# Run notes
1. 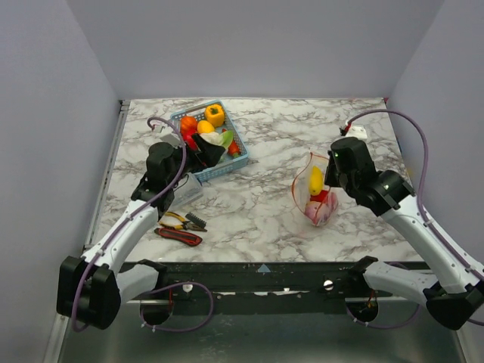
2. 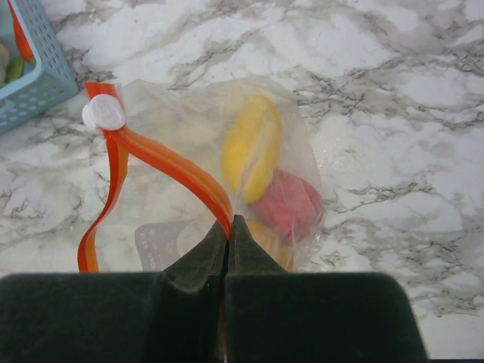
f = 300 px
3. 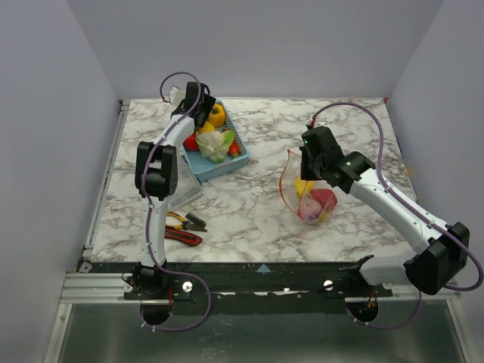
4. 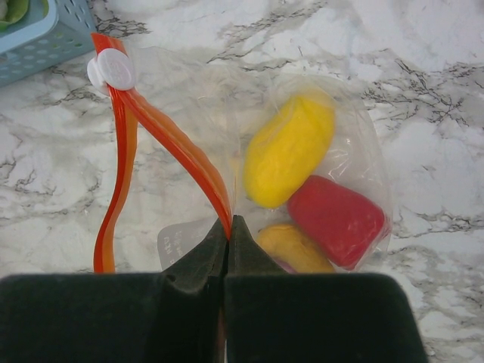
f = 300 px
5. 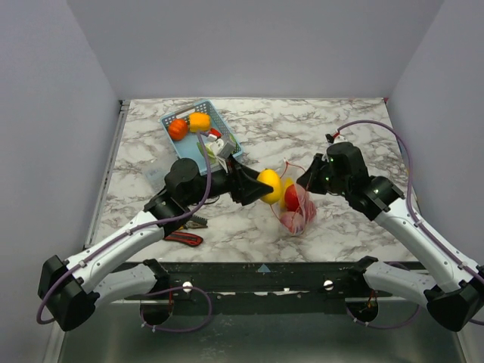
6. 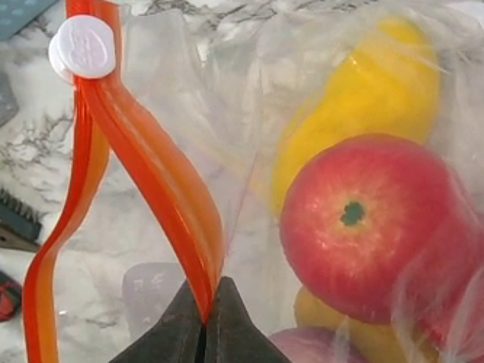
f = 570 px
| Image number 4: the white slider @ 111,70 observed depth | 4.4in. |
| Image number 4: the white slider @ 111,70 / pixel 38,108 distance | 11.3in. |
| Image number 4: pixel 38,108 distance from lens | 13.0in. |
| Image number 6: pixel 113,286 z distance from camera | 16.8in. |
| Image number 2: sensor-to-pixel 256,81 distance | 15.2in. |
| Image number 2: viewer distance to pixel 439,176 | 14.3in. |
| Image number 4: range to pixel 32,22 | 12.4in. |
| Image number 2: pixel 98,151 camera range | 15.7in. |
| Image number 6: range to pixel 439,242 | 8.1in. |
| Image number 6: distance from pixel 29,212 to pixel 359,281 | 13.3in. |
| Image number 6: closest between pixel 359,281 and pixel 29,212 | Pixel 359,281. |
